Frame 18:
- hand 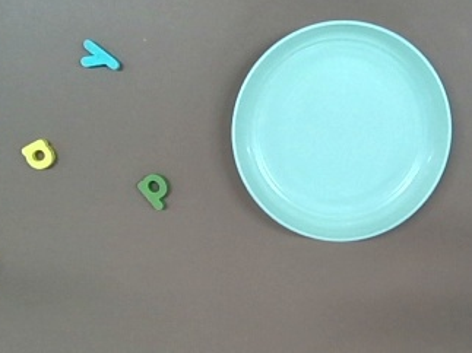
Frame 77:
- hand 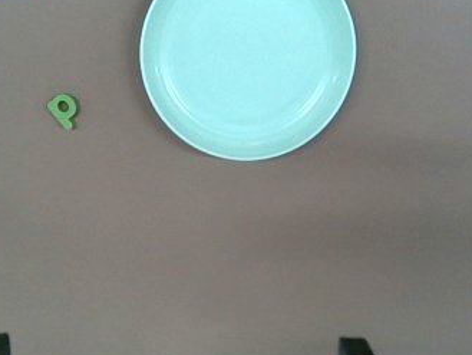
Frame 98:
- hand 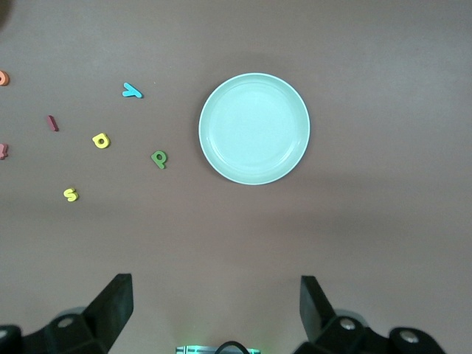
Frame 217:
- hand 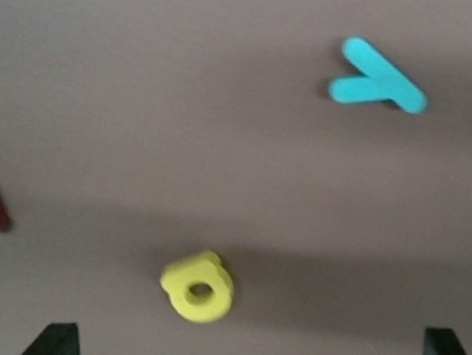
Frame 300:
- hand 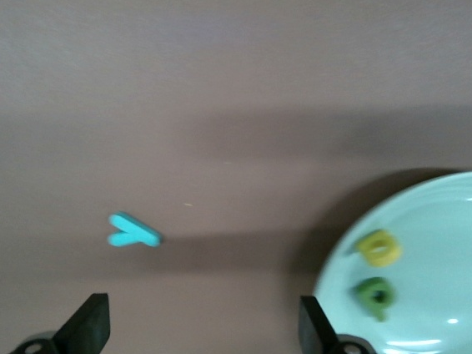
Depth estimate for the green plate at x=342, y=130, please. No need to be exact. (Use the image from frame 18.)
53 centimetres
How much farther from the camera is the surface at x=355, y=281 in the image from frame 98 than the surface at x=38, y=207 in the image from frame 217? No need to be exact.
38 centimetres
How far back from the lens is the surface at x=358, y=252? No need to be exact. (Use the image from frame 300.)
22 centimetres
